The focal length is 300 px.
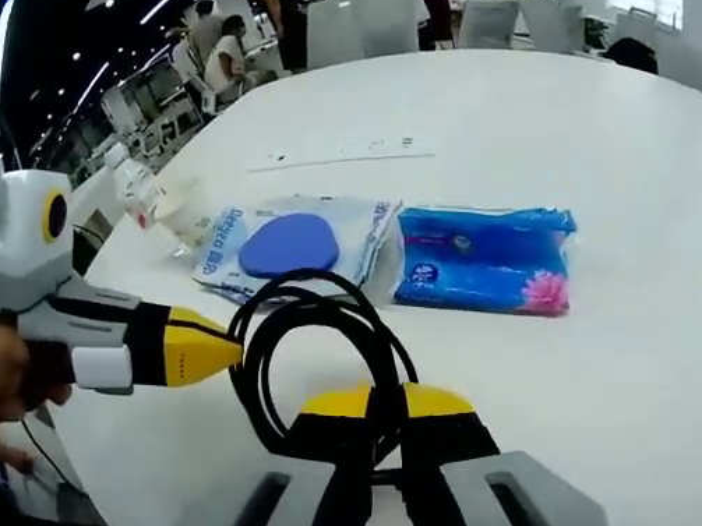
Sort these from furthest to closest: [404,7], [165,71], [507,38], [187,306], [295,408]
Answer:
[165,71] → [507,38] → [404,7] → [187,306] → [295,408]

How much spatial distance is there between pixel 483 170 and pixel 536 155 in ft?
0.259

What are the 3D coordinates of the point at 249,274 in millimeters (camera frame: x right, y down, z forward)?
(-103, 12, 288)

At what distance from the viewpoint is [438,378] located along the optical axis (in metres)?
0.184

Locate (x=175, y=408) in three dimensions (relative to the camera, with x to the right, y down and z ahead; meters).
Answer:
(-0.176, 0.141, 0.227)

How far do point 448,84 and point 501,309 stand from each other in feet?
1.595

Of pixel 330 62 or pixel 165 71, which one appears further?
pixel 165 71

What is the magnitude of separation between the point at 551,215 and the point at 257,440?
0.907 ft

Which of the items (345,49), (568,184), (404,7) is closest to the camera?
(568,184)

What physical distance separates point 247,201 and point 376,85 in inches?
15.57

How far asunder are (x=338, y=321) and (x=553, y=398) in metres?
0.149

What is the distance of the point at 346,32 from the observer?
85.7 cm

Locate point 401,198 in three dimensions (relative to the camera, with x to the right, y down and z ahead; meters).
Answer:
(0.053, -0.068, 0.305)

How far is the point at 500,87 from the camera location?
1.410 feet

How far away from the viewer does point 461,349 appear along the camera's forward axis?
7.55 inches

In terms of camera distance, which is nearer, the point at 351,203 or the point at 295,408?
the point at 295,408

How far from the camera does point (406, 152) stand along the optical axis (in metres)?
0.358

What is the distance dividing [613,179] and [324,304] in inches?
13.48

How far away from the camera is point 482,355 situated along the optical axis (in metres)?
0.184

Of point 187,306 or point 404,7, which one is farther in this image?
point 404,7

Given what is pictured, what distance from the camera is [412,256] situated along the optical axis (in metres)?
0.232

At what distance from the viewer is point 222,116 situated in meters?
0.831

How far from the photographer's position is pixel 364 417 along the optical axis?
0.084 metres
